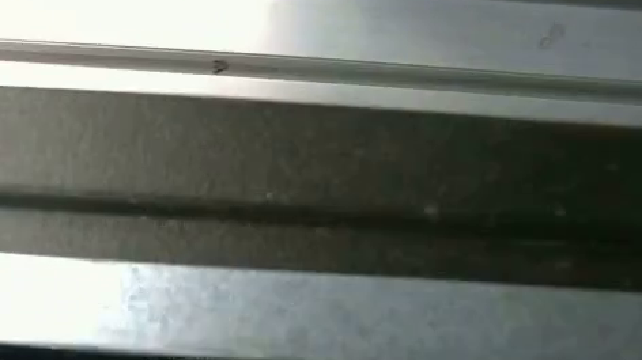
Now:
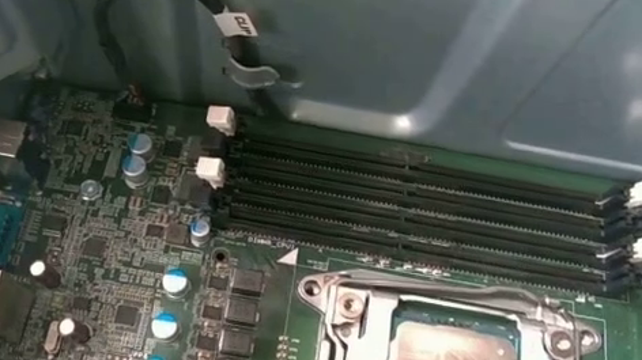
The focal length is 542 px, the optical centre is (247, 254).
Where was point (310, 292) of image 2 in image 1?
out of view
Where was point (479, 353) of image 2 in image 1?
out of view
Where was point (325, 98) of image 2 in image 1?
hidden
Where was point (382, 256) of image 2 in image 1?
out of view
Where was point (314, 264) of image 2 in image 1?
out of view
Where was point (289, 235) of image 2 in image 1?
out of view
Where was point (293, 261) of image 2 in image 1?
out of view
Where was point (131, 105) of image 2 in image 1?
out of view
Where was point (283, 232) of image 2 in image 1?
out of view
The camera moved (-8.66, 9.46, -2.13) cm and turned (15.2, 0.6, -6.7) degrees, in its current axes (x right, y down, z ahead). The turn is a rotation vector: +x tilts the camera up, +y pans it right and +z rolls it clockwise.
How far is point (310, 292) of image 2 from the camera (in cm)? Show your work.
Same point in image 1: out of view, so can't triangulate
Depth ~ 18.2 cm
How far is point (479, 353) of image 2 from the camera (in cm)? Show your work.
Same point in image 1: out of view, so can't triangulate
Depth ~ 16.9 cm
